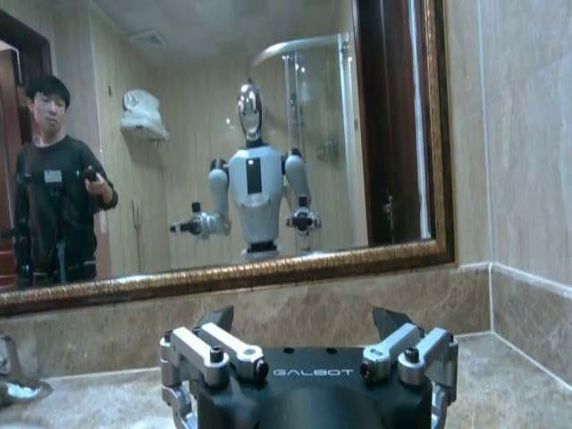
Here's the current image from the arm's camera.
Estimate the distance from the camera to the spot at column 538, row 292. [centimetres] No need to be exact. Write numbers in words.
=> Fifty-two centimetres.
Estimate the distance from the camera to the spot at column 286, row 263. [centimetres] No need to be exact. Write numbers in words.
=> Sixty-eight centimetres.
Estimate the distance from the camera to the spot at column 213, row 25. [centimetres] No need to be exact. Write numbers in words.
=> Two hundred fifty-eight centimetres.
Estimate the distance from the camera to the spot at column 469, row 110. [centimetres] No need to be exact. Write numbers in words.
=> Sixty-eight centimetres.
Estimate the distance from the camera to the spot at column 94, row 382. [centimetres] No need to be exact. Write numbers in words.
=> Sixty-nine centimetres.
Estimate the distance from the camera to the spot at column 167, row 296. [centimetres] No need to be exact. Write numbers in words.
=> Seventy-two centimetres.
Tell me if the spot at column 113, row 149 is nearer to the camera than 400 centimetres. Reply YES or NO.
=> YES.
